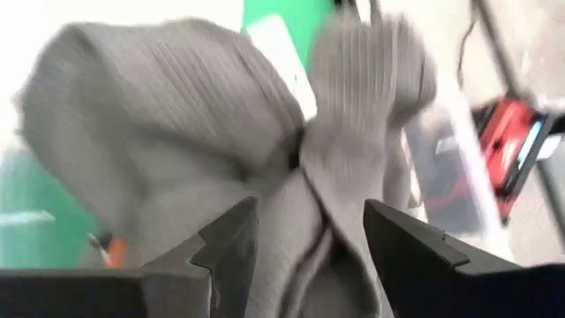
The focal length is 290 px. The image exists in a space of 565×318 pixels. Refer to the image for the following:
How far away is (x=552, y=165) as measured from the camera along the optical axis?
1424mm

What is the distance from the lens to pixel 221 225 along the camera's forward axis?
0.261ft

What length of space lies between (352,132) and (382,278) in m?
0.065

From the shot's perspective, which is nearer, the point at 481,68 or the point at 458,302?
the point at 458,302

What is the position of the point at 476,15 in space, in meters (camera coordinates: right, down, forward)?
(1.006, -0.767, 1.505)

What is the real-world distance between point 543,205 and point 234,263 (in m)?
1.811

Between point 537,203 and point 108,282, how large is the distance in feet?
5.966

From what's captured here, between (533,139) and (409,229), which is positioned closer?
(409,229)

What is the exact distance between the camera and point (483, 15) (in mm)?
1514

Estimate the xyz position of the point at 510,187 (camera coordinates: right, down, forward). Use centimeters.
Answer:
(68.8, 8.4, 87.2)

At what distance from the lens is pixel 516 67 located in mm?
1490

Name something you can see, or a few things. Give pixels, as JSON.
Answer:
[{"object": "dark grey ribbed towel", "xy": [168, 124]}]

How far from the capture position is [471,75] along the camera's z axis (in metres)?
1.422

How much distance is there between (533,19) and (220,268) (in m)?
2.208

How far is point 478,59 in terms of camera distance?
1.449m

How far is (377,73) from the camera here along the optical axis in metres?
0.132

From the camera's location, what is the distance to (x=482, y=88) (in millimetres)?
1418

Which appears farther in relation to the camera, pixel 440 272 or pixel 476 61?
pixel 476 61
